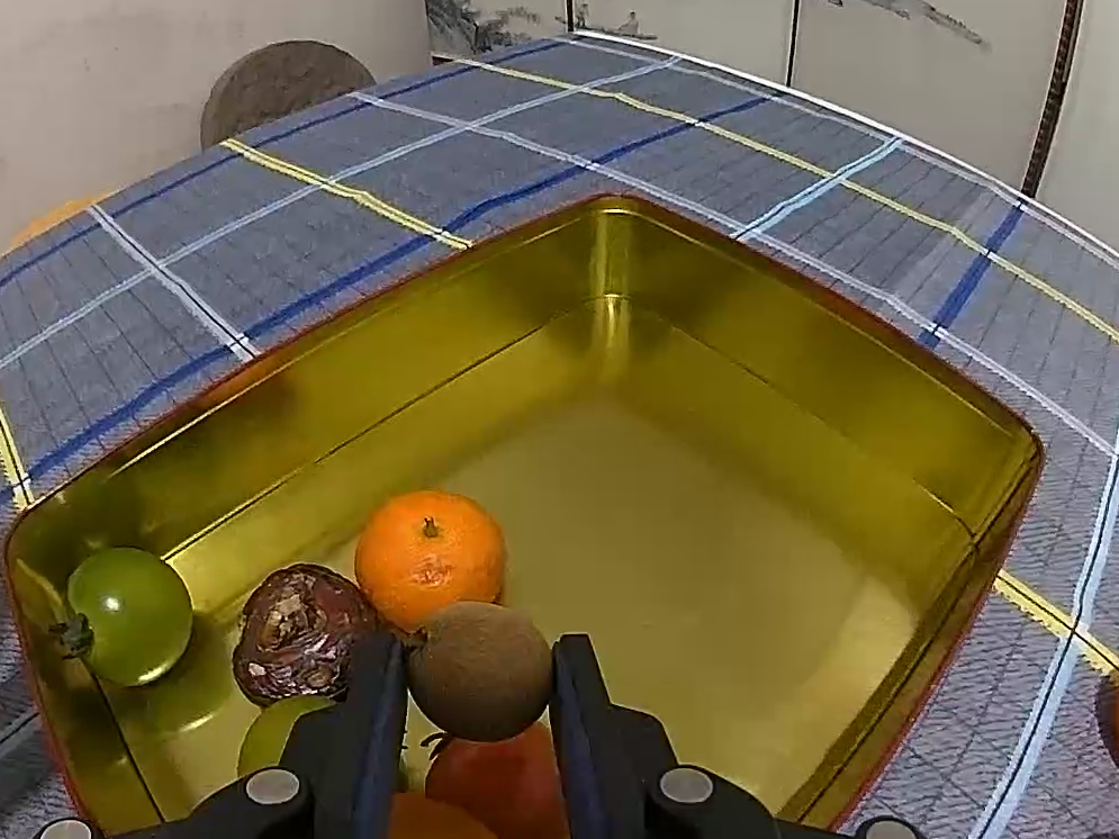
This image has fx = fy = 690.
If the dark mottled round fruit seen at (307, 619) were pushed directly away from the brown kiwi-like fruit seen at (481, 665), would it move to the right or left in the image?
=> left
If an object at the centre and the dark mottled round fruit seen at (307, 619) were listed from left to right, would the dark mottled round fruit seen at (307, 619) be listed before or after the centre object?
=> before
